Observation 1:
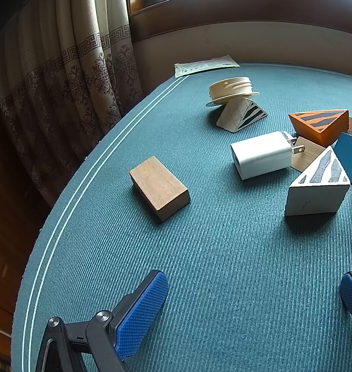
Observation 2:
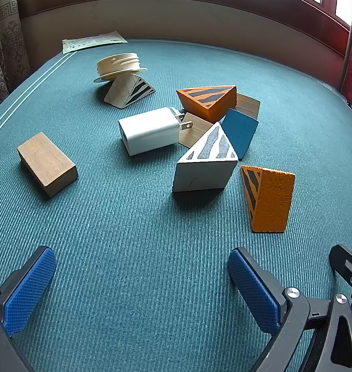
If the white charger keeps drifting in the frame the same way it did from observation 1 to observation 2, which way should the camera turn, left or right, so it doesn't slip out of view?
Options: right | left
left
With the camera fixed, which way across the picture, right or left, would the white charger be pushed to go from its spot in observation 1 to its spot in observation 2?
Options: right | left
left
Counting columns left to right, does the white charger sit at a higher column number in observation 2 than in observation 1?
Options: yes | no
no
